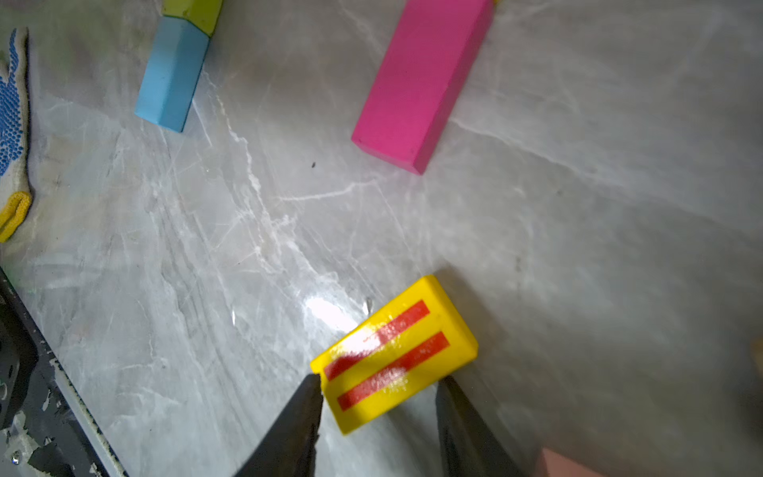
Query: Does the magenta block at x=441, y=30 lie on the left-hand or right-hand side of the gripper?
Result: Right
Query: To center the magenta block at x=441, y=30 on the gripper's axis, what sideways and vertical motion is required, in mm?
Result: 21 millimeters to the right, 106 millimeters up
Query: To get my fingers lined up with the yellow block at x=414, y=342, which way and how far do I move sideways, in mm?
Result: 11 millimeters to the right
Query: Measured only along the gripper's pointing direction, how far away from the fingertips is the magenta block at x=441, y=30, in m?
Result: About 0.050 meters
